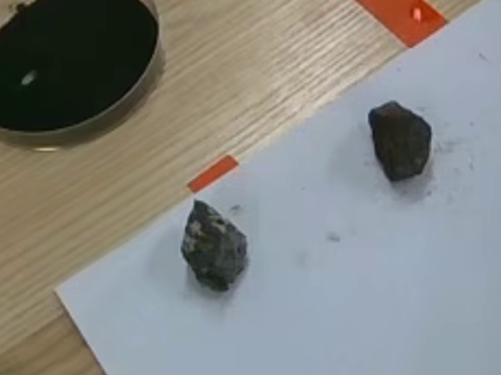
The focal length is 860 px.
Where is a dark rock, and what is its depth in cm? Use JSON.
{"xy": [399, 131], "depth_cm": 29.1}
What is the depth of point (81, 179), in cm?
32.5
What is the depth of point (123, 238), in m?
0.308
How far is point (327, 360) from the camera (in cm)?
27.1
